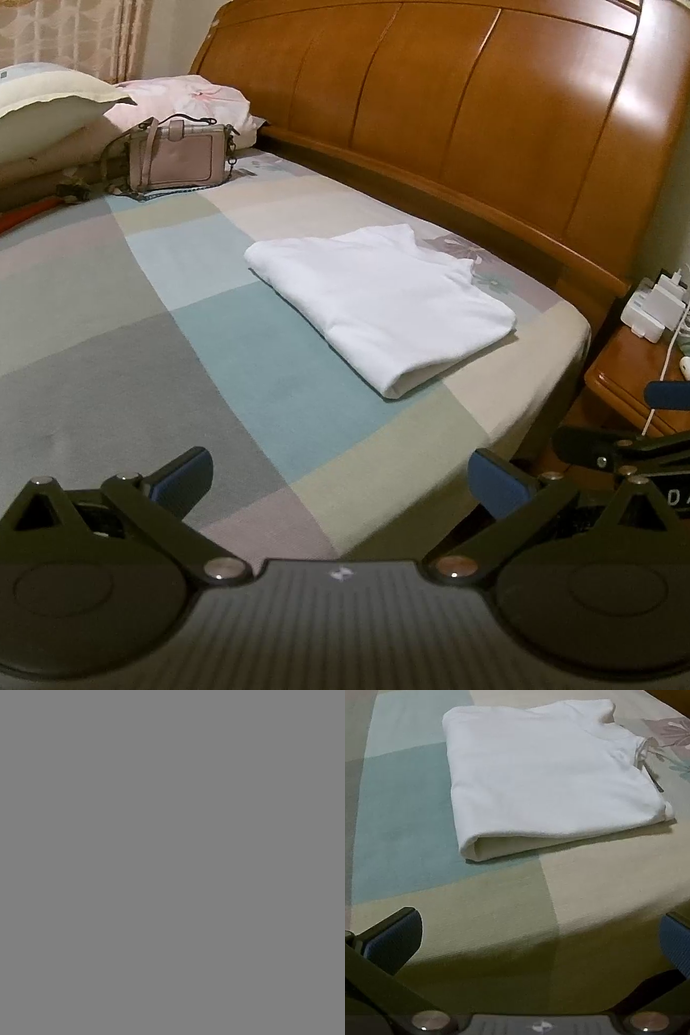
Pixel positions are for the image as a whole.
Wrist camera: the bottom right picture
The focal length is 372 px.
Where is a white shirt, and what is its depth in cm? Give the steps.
Location: (549, 773)
Edge pixels: (451, 787), (642, 747)
Span in pixels = √((642 − 451)² + (787 − 747)²) = 195 px
Actual span ≈ 20.4 cm
Distance = focal length × actual span / span in pixels = 372 × 20.4 / 195 = 38.9 cm
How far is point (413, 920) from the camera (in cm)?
11.9
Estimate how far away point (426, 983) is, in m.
0.272
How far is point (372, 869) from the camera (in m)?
0.314
